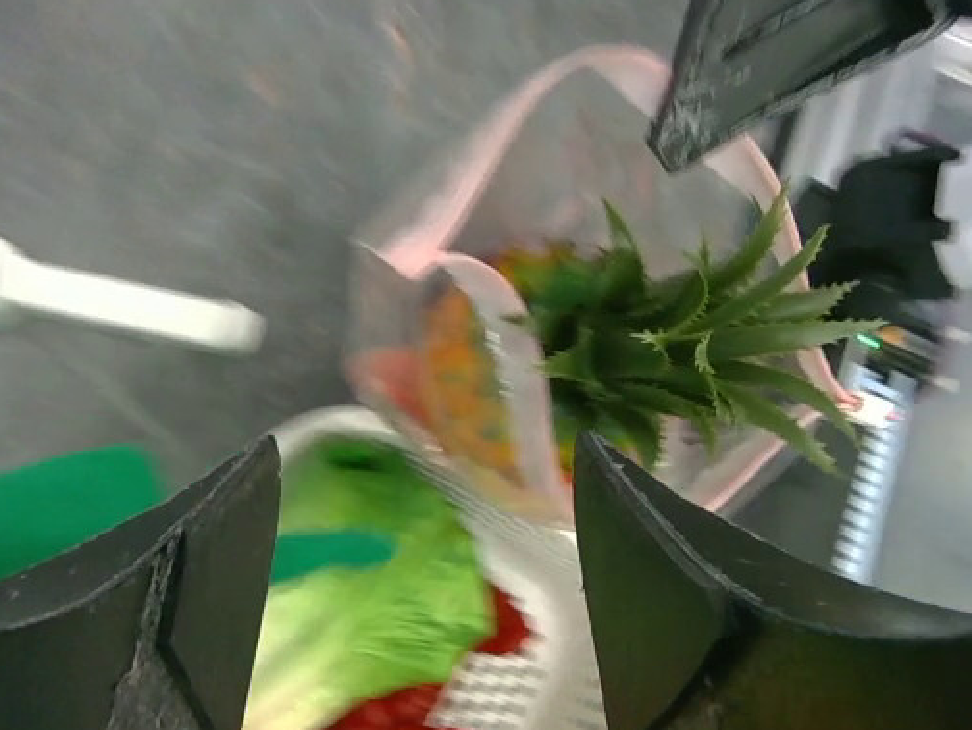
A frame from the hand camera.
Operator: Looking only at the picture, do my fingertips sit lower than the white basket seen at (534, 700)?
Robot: No.
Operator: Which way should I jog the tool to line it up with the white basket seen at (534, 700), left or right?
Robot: Right.
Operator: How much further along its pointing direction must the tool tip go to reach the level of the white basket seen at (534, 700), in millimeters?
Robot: 50 mm more.
